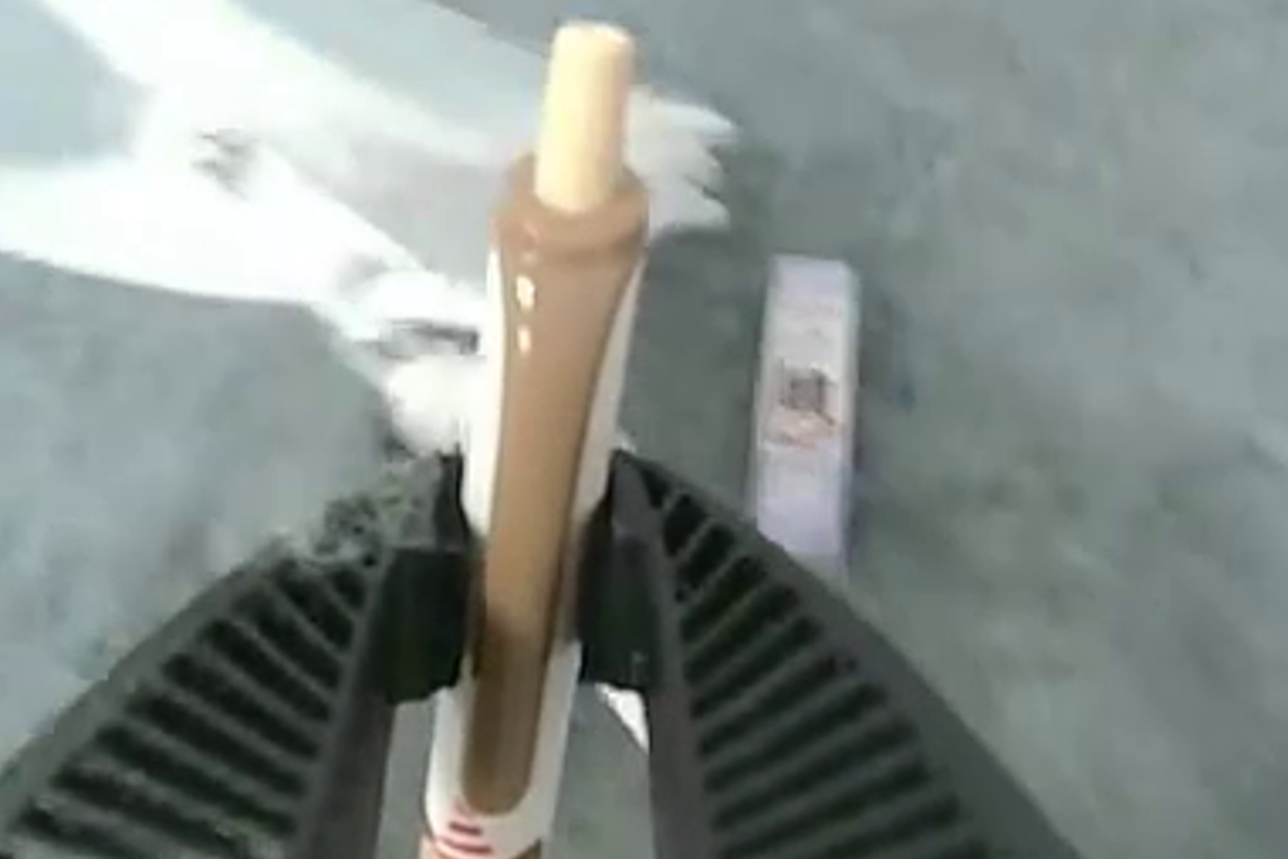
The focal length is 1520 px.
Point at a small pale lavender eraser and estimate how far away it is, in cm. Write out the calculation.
Position in the image: (809, 329)
Edges: (755, 410), (853, 415)
Size in the image = √((853 − 755)² + (415 − 410)²) = 98 px
True size ≈ 2.0 cm
Depth = focal length × true size ÷ size in the image = 1520 × 2.0 ÷ 98 = 31.0 cm
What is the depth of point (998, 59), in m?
0.391
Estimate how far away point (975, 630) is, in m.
0.301
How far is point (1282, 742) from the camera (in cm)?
28.0
